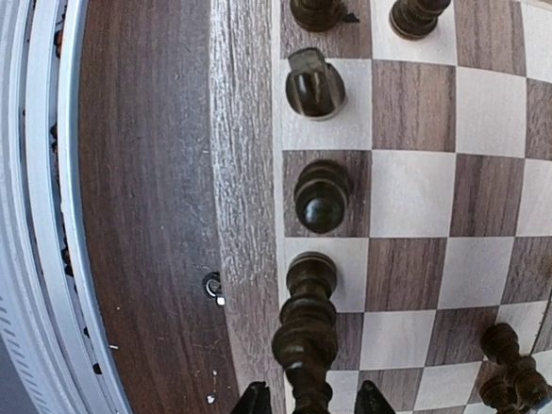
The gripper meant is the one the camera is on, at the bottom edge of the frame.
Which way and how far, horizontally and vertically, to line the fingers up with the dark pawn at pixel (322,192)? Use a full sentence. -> To center the dark pawn at pixel (322,192) on the tool axis, the gripper moves 0.2 cm to the right and 6.5 cm up.
